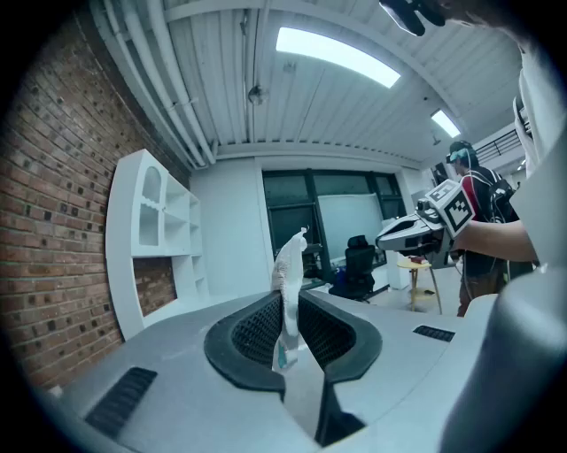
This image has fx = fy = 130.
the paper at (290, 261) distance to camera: 0.10 metres.
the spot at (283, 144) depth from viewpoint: 2.01 metres.
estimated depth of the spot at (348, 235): 2.42 metres.
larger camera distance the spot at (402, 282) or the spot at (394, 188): The spot at (394, 188).
